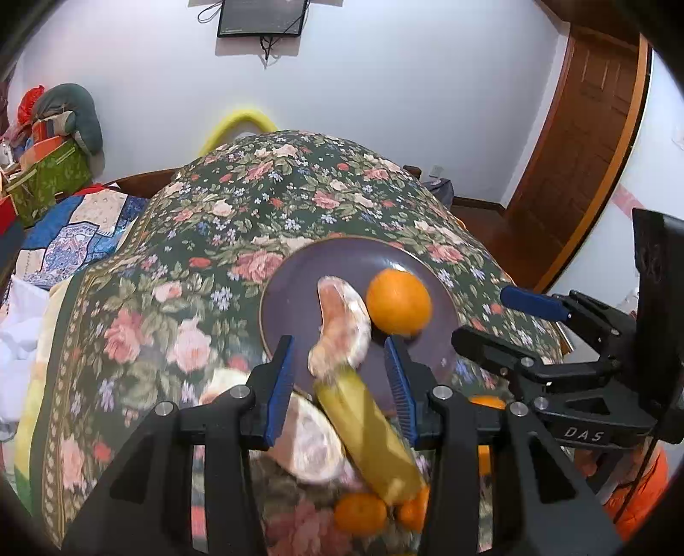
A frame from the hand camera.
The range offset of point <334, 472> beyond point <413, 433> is 7.2 centimetres.
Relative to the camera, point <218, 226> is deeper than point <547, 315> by 20.7 centimetres.
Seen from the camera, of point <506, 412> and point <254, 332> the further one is point <254, 332>.
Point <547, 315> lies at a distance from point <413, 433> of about 15.6 centimetres.
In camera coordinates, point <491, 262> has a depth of 38.1 centimetres.
